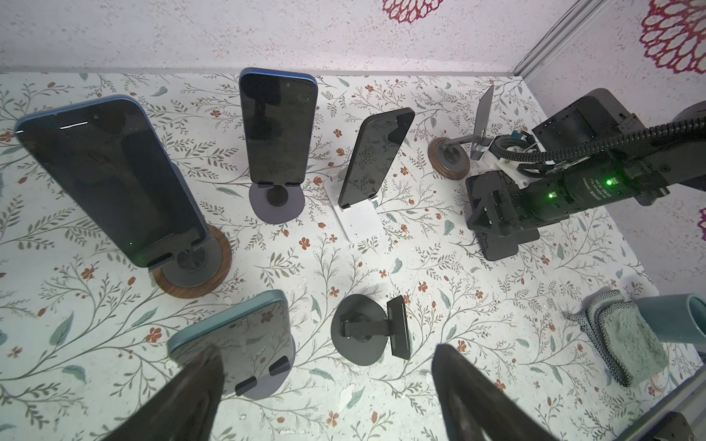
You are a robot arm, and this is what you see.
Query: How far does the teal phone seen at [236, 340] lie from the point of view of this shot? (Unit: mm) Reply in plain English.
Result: Roughly 168mm.
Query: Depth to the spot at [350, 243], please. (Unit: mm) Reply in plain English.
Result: Estimated at 389mm.
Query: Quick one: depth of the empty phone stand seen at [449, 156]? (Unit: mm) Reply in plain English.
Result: Close to 492mm.
